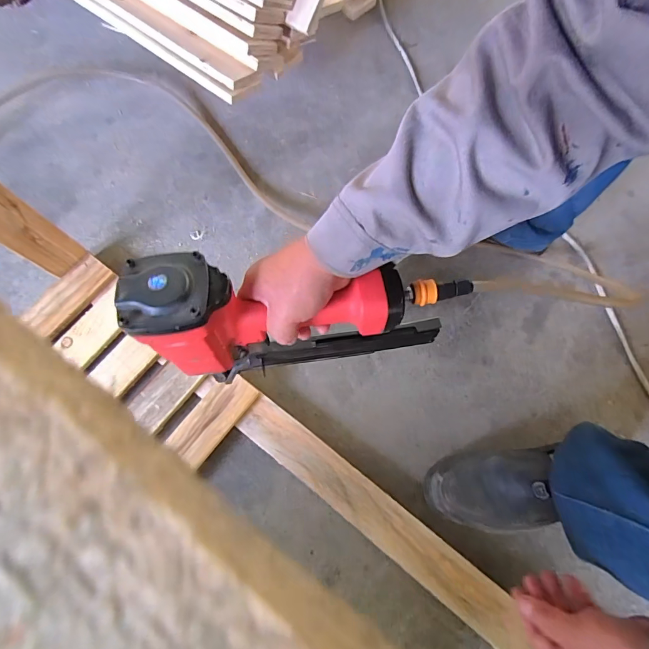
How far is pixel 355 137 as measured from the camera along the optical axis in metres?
0.77

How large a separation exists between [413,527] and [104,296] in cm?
58.4

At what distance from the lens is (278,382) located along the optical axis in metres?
0.61

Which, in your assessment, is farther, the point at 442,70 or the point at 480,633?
the point at 442,70

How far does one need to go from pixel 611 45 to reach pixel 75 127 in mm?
869

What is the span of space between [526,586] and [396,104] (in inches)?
33.01

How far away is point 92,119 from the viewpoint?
755 millimetres

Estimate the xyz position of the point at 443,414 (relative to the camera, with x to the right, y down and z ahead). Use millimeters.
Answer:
(185, 139, 597)

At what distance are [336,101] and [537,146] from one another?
0.62 m

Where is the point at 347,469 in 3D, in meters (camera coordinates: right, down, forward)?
(0.033, 0.212, 0.561)

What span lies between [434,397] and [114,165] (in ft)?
2.36

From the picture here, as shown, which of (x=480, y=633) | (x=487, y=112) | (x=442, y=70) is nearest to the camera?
(x=487, y=112)

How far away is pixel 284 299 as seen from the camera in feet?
1.16

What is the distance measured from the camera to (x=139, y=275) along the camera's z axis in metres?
0.35

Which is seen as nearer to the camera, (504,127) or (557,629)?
(504,127)

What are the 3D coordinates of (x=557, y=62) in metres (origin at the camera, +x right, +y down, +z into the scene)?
(0.136, -0.153, 0.225)

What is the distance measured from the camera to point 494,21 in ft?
0.82

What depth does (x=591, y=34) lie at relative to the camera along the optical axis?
0.676 ft

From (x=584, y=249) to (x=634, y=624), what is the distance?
1.818 ft

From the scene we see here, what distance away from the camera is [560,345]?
2.088 feet

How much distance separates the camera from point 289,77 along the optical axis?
77.9cm

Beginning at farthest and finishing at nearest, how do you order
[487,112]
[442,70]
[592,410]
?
[442,70] > [592,410] > [487,112]

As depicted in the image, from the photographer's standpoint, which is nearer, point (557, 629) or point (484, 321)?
point (557, 629)
